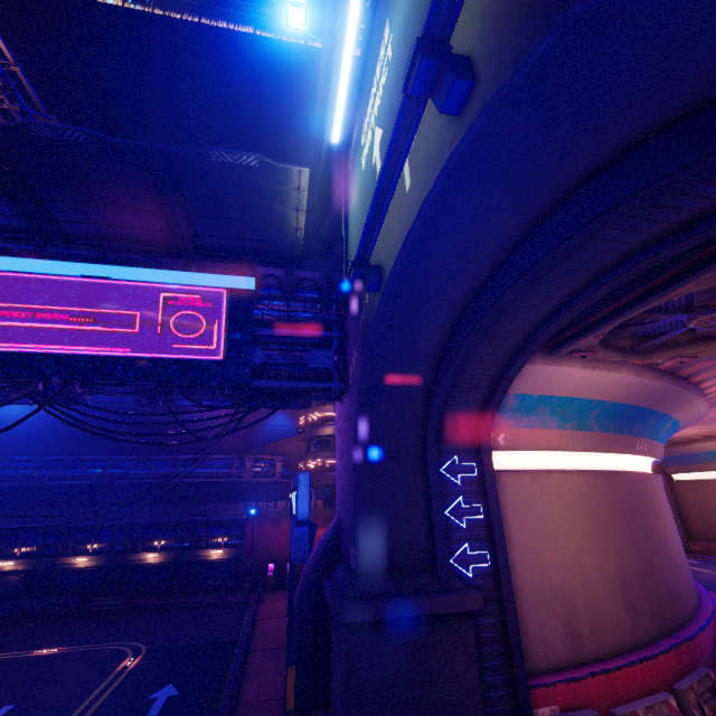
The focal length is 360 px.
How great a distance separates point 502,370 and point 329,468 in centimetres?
2633

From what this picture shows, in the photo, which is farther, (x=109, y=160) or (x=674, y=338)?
(x=674, y=338)

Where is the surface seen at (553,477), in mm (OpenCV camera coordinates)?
(7911, 4828, 14508)

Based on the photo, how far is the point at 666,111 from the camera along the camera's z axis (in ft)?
15.1

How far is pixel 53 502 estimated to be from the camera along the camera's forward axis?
30281 mm

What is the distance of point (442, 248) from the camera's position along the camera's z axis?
8.12 m

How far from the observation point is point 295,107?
6334 cm

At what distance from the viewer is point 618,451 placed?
16484 millimetres

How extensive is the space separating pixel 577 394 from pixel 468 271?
8610mm

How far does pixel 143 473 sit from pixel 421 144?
108 feet

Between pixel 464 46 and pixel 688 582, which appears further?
pixel 688 582

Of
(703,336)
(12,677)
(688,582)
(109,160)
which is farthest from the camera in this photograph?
(688,582)

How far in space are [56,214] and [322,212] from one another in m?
10.5

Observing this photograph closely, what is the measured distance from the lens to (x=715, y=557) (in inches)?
1455

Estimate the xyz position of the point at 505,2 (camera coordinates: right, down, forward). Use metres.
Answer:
(1.78, -4.30, 4.34)

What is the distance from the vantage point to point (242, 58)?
59.8m

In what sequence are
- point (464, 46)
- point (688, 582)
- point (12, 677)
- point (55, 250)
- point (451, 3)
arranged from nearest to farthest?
point (451, 3) < point (464, 46) < point (55, 250) < point (12, 677) < point (688, 582)

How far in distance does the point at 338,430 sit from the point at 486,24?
14065 millimetres

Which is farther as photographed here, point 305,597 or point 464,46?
point 305,597

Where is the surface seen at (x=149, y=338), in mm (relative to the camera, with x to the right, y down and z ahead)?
(-7344, -689, 12602)

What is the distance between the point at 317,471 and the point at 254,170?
30.4m

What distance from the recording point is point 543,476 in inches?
565

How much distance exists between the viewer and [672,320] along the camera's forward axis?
10430mm
